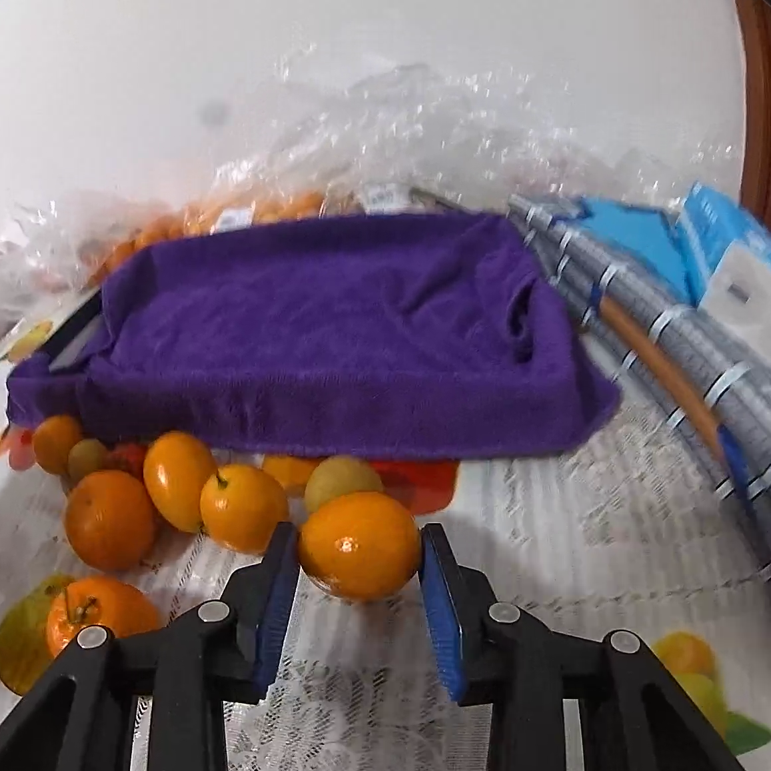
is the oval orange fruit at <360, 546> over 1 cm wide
Yes.
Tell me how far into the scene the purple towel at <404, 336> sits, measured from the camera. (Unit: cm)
21.9
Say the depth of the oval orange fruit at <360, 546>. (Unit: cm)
10.2
